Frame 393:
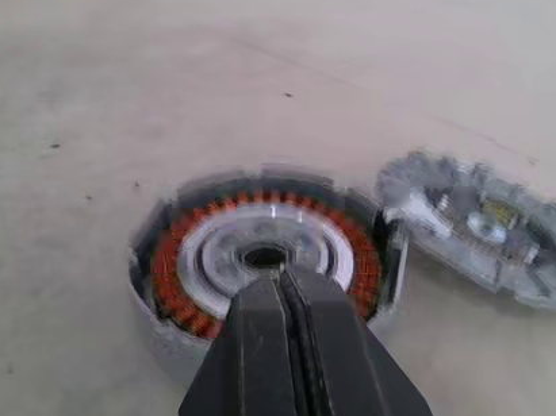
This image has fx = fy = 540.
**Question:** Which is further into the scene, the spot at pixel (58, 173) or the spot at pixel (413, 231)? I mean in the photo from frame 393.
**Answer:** the spot at pixel (58, 173)

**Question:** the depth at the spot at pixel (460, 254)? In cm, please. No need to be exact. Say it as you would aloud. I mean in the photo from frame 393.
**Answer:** nineteen centimetres

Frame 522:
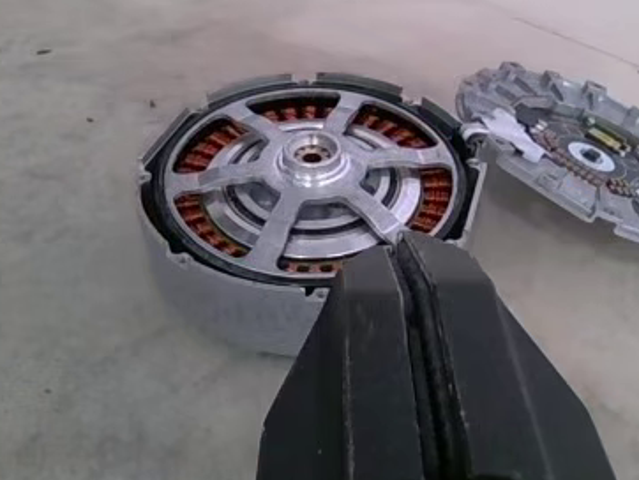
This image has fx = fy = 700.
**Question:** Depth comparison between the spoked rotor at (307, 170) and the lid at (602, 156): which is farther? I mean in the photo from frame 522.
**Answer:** the lid

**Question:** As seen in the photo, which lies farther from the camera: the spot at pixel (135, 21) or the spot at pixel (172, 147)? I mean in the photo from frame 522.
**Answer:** the spot at pixel (135, 21)

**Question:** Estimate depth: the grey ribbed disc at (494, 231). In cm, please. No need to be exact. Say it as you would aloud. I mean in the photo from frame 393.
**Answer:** twenty-one centimetres

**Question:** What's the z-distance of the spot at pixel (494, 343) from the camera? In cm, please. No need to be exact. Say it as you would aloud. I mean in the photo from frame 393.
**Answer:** seventeen centimetres

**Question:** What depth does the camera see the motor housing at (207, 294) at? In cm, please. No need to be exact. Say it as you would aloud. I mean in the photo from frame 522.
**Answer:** seventeen centimetres

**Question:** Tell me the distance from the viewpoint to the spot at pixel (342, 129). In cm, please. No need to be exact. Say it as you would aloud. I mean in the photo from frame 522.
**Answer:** twenty centimetres

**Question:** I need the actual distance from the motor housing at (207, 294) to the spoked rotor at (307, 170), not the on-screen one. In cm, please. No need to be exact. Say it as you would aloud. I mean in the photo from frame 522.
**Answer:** four centimetres

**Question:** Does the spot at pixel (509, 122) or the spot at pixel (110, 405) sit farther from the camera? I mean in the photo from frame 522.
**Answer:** the spot at pixel (509, 122)

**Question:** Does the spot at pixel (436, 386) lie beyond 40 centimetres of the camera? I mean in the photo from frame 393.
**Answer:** no

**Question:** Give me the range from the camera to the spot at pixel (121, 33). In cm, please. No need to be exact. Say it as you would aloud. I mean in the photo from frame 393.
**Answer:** forty centimetres

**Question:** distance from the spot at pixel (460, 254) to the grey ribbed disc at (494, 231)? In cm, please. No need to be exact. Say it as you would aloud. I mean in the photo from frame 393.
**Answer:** three centimetres

